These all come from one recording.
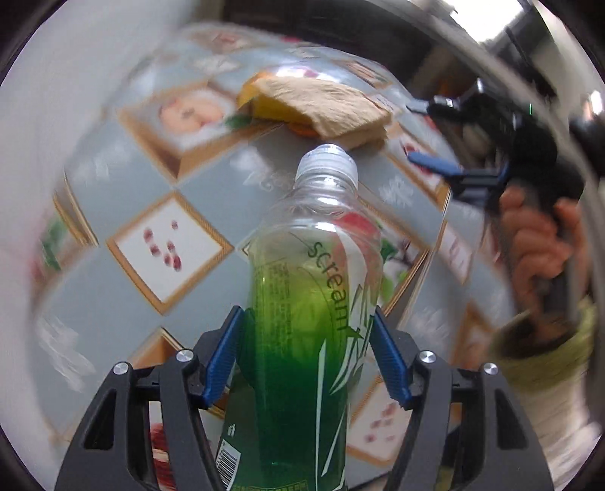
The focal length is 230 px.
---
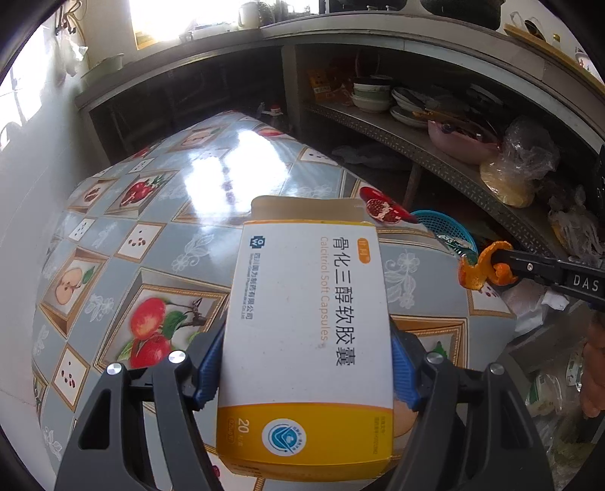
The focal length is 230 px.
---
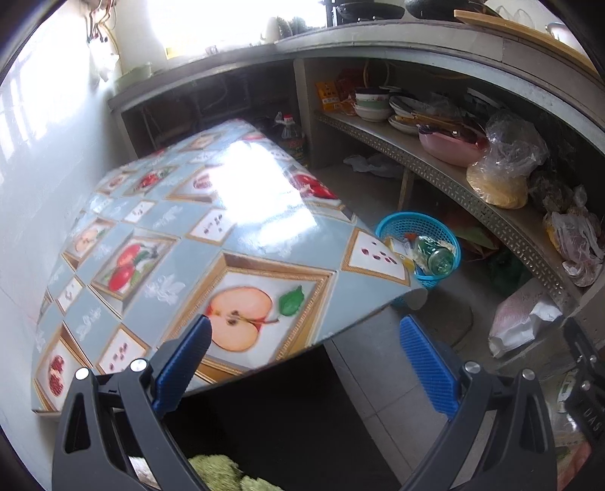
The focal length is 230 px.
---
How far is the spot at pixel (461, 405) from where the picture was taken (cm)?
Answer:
4.5 cm
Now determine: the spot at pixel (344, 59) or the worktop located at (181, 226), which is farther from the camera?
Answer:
the spot at pixel (344, 59)
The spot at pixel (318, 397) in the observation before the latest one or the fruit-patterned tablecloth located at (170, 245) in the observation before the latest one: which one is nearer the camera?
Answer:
the spot at pixel (318, 397) in the observation before the latest one
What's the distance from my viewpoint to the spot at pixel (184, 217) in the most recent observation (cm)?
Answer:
30.7 cm
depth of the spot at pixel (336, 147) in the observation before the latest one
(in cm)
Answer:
127.4 cm
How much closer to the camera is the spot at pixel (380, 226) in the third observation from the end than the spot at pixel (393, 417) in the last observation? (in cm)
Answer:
22.2 cm
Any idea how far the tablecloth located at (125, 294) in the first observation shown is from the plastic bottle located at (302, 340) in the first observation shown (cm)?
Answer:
11.4 cm
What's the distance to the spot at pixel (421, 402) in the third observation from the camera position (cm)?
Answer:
43.7 cm
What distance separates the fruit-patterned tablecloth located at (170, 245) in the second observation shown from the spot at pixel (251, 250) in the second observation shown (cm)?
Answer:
16.8 cm
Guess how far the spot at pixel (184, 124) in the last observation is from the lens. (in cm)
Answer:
131.2 cm
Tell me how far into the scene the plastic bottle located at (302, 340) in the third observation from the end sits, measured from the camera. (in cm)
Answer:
7.9 cm
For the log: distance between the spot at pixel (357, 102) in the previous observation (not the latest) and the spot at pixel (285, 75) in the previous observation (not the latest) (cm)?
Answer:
41.1 cm
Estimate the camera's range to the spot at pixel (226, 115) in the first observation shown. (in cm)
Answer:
20.0 cm
